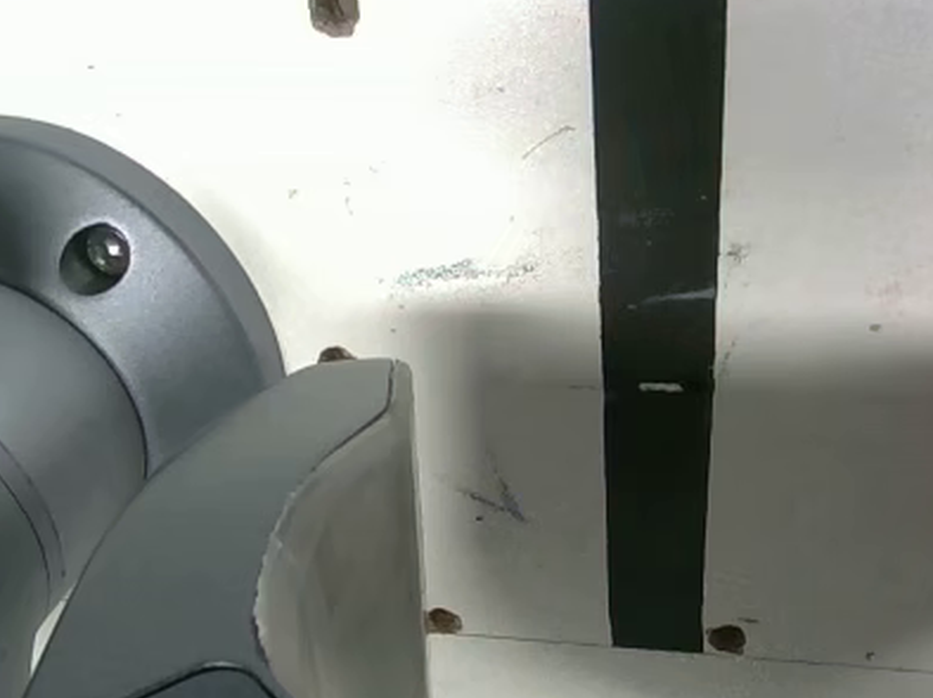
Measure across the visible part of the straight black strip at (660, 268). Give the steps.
True size ≈ 2.0 cm
Edge pixels: (600, 268), (716, 268)
Size in pixels = 716 − 600 = 116 px
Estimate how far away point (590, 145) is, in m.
0.15
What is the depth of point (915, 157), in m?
0.14
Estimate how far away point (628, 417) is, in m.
0.18
